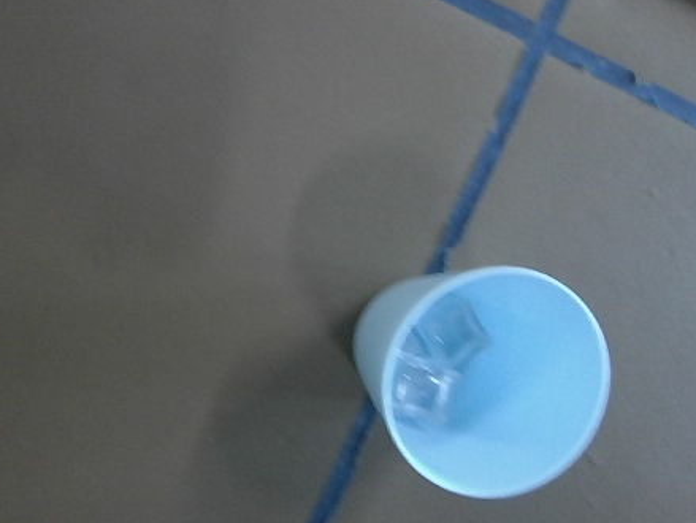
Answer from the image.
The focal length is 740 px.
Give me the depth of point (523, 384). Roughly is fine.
Around 317 mm
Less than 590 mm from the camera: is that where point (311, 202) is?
Yes
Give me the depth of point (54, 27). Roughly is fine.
Around 289 mm
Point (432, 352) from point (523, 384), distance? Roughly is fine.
Around 40 mm
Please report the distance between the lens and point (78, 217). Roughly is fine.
Around 293 mm
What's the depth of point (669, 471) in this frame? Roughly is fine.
Around 351 mm
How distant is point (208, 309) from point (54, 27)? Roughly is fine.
Around 129 mm
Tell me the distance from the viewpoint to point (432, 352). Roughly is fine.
Around 324 mm
